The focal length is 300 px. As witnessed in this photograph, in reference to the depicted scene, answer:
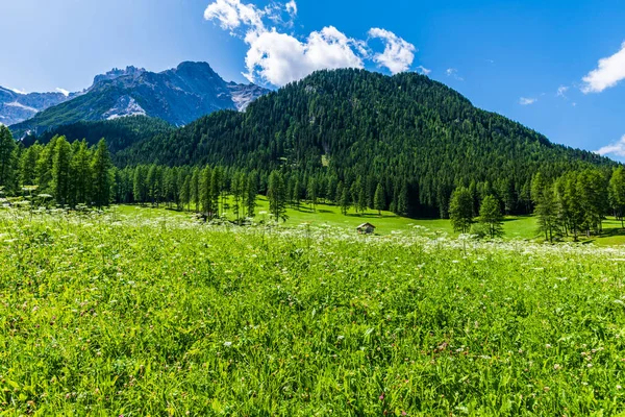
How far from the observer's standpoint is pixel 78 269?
705cm

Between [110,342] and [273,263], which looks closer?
[110,342]

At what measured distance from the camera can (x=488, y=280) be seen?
742 centimetres

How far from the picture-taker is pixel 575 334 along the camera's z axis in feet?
15.5

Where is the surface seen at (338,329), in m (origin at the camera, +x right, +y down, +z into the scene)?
(0.43, 2.07, 5.12)

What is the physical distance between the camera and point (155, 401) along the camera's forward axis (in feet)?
11.4

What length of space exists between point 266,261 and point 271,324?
3374 millimetres

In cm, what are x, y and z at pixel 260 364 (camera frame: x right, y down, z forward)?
(-72, 219, 423)

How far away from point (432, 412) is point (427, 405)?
0.42 ft

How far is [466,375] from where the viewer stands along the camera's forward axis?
3918mm

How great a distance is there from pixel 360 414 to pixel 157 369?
276 cm

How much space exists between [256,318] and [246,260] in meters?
3.28

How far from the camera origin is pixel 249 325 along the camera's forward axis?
5109mm

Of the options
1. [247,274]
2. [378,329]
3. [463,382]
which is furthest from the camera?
[247,274]

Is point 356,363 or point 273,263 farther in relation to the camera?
point 273,263

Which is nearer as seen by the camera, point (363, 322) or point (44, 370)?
point (44, 370)

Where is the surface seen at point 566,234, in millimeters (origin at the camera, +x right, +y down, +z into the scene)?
(64268, 6466, 76188)

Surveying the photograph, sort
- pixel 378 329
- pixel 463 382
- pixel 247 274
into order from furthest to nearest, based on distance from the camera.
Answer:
pixel 247 274, pixel 378 329, pixel 463 382

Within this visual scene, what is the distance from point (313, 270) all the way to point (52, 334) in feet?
16.8

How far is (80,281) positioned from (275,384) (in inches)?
215

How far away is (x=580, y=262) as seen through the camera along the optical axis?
10453 millimetres

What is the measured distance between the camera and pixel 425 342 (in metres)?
4.79

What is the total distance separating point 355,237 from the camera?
13758 mm
